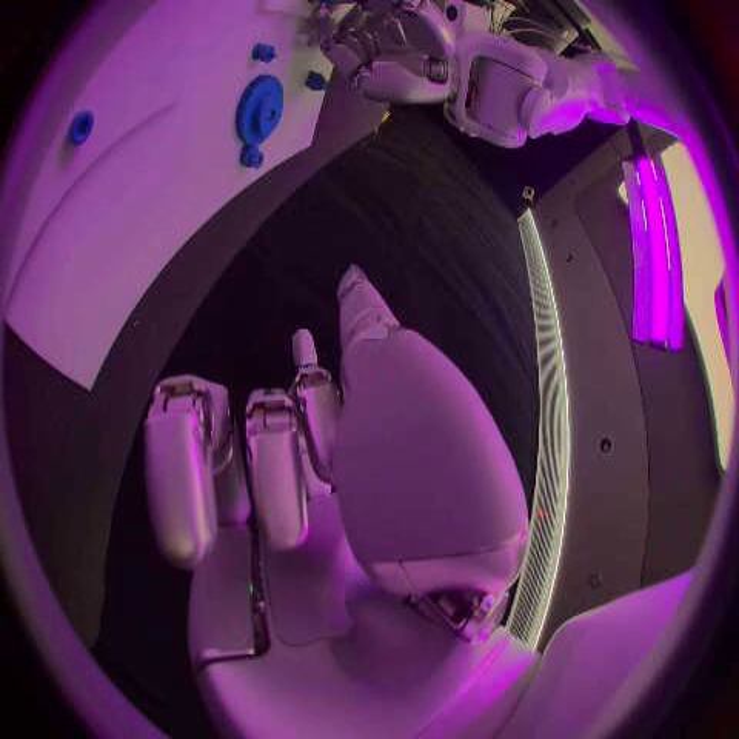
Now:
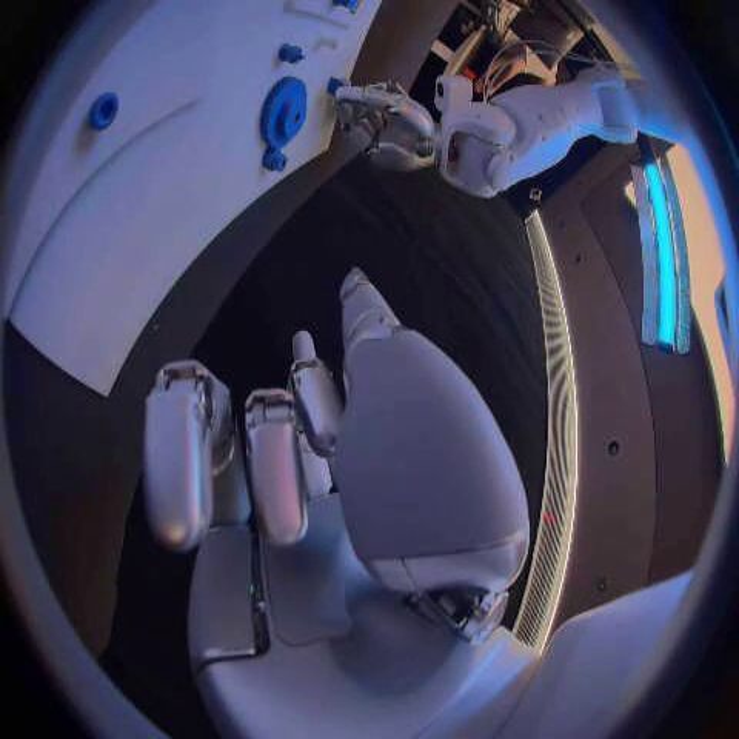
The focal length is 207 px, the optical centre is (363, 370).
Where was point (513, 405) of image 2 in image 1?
[503, 403]
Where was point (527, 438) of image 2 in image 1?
[521, 438]
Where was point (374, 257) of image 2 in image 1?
[363, 255]
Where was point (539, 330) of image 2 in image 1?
[531, 329]
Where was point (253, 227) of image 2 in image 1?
[233, 224]
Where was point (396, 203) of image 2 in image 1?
[386, 201]
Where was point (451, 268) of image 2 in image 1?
[441, 266]
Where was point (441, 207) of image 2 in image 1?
[432, 205]
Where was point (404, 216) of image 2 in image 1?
[394, 214]
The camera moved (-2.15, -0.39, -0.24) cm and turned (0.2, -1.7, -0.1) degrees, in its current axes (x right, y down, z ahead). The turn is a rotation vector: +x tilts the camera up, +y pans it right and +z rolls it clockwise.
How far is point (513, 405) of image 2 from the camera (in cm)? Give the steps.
In image 1: (503, 403)
Lens distortion: too large to triangulate
Estimated depth: about 87.6 cm
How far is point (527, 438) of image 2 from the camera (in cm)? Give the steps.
In image 1: (521, 438)
Lens distortion: too large to triangulate
Estimated depth: about 87.1 cm
